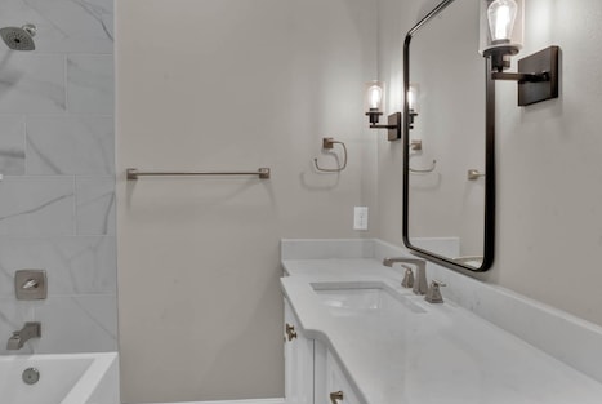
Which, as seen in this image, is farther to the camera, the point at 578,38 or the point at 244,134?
the point at 244,134

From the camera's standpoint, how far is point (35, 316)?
82.2 inches

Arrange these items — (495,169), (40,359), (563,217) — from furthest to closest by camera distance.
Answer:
(40,359)
(495,169)
(563,217)

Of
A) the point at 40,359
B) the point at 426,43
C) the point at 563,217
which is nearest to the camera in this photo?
the point at 563,217

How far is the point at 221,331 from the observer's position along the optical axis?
2.22 metres

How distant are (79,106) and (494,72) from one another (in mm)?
1801

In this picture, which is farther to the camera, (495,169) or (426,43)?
(426,43)

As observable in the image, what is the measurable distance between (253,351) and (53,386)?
3.13ft

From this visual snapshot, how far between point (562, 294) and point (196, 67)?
1780 mm

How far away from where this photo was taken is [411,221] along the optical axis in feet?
6.07

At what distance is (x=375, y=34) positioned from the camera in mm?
2289

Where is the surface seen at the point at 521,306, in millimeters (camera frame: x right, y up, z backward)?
(557, -264, -1158)

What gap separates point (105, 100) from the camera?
2.06 m

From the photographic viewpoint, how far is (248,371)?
2244mm

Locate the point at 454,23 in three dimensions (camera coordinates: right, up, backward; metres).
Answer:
(0.51, 0.60, -1.50)

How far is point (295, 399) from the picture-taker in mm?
1569

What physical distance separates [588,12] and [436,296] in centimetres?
89

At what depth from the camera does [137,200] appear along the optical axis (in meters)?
2.12

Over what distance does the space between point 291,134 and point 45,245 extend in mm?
1322

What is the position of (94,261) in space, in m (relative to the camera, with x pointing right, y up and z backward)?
(-1.01, -0.29, -2.10)

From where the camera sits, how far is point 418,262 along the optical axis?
1.57m

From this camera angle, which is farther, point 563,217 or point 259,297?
point 259,297

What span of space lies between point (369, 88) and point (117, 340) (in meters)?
1.72
